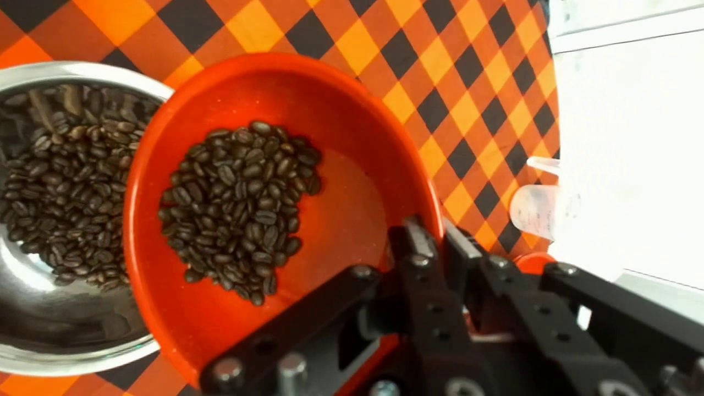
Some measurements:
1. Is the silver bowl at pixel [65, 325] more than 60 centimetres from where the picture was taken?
no
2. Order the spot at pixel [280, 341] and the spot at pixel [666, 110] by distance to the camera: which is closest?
the spot at pixel [280, 341]
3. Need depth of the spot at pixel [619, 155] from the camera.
178.4 centimetres
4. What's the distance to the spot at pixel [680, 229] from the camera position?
144.7 centimetres
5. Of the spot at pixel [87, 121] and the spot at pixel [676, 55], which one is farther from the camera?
the spot at pixel [676, 55]
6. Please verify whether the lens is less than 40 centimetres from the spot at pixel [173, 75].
yes
